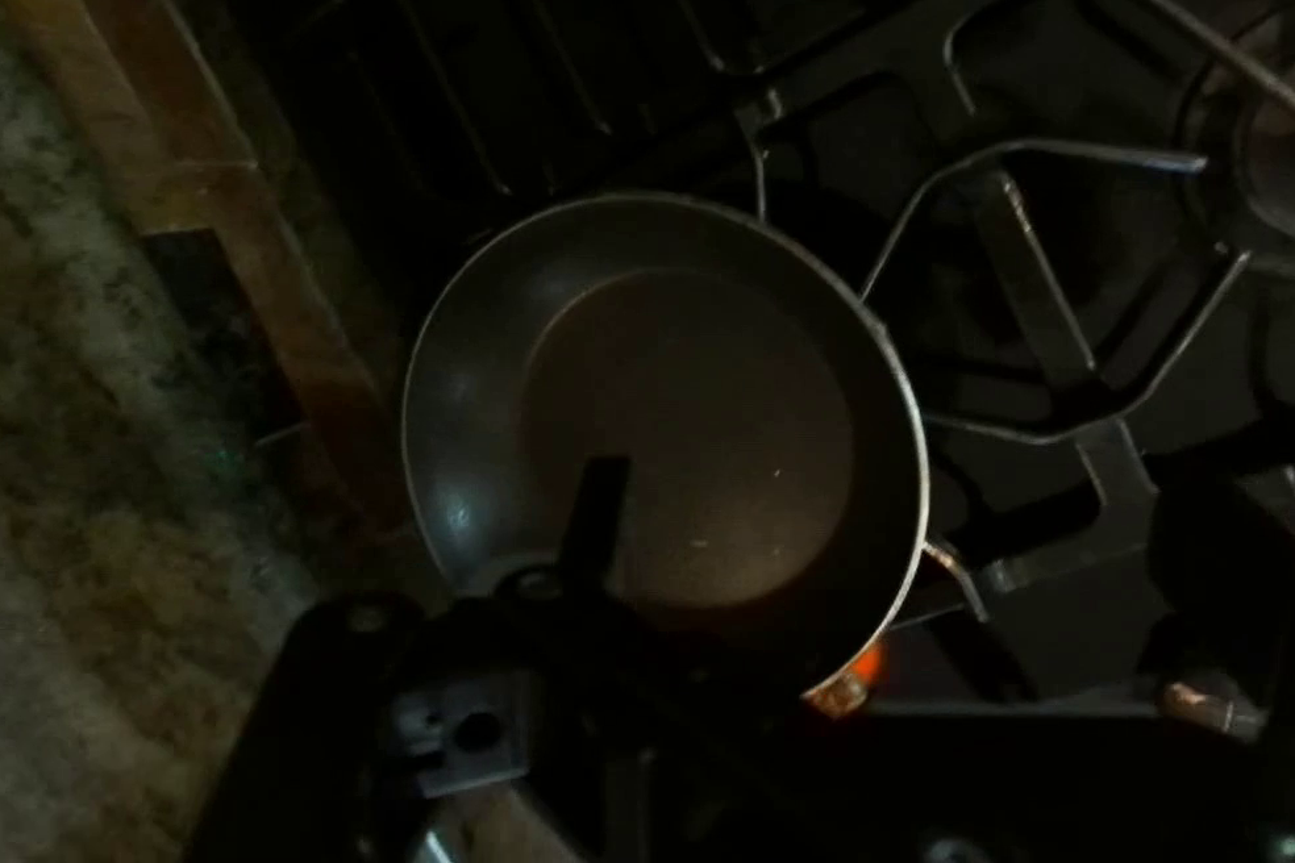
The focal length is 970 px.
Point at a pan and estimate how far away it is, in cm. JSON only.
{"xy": [687, 416], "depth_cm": 38.4}
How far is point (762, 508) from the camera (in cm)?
38.0
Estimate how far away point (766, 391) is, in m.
0.369
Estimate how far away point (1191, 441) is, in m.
0.372
